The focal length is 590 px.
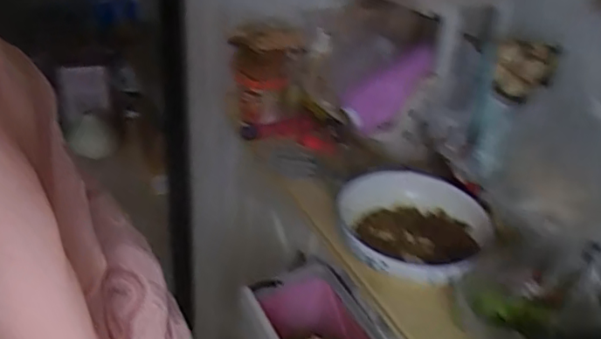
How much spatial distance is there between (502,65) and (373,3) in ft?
0.93

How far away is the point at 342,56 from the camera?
1.15 m

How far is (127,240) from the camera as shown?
295 millimetres

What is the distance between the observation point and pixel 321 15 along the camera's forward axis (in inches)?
44.10

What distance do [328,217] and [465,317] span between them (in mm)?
279

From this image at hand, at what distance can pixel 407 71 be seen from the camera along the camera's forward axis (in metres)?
1.04

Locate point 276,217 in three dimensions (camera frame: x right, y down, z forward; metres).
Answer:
(-0.048, 0.095, 1.183)

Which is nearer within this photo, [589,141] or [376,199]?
[589,141]

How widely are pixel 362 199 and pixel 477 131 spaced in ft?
0.71

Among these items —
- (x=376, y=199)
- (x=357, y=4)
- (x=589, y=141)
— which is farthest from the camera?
(x=357, y=4)

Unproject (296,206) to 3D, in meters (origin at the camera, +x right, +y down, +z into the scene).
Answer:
(-0.007, 0.068, 1.074)

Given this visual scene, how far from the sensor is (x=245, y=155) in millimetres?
1215

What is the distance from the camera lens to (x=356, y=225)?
93.6 cm

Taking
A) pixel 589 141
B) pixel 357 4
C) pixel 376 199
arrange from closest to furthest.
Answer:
pixel 589 141 → pixel 376 199 → pixel 357 4

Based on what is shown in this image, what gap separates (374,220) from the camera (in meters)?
0.95

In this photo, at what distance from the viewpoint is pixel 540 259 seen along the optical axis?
0.85 m

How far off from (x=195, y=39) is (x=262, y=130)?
0.22 meters

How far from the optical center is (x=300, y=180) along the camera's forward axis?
102.9cm

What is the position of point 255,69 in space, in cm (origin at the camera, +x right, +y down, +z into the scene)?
(-8.4, -18.7, 110.5)

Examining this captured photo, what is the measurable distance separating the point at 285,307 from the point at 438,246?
0.28 metres

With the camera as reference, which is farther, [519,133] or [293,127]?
[293,127]

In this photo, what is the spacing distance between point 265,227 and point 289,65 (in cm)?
34.0
